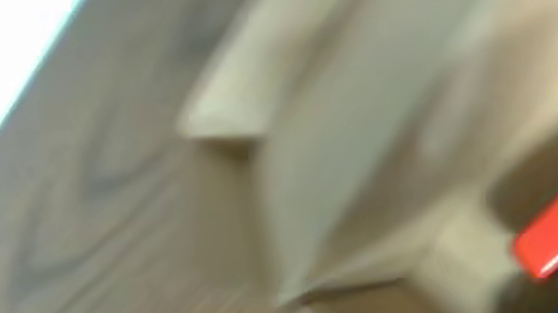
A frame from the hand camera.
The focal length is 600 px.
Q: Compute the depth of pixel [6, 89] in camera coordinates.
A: 45.3cm.
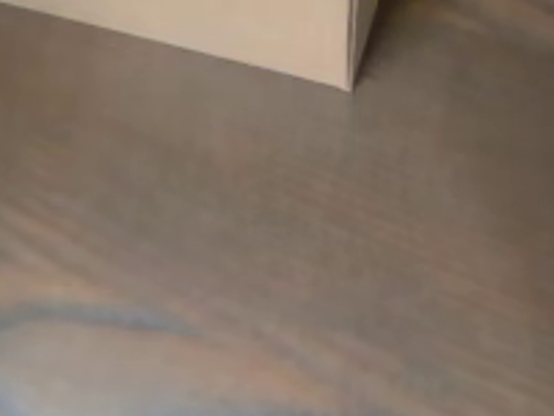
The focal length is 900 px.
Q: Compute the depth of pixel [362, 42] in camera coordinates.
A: 40.9cm.
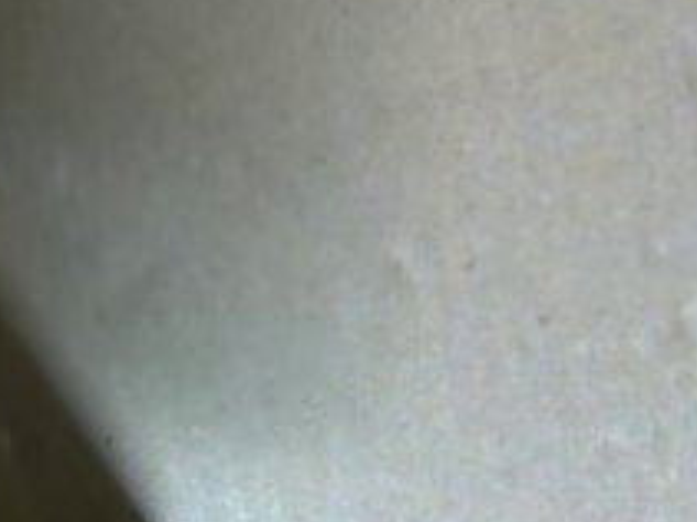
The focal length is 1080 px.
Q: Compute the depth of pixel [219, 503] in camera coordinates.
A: 9.4cm.
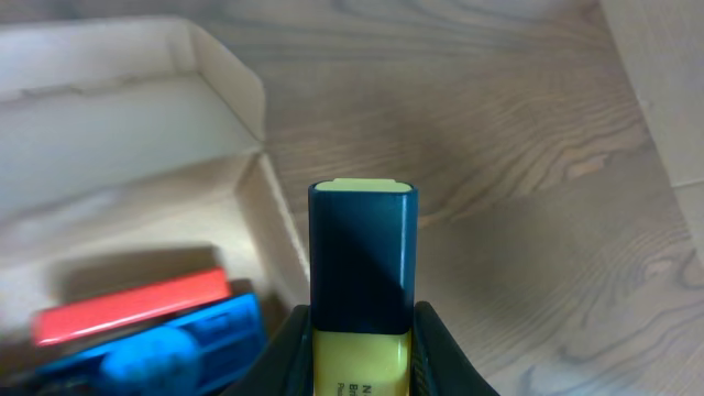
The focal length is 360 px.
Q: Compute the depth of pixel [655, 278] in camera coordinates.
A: 53.2cm.
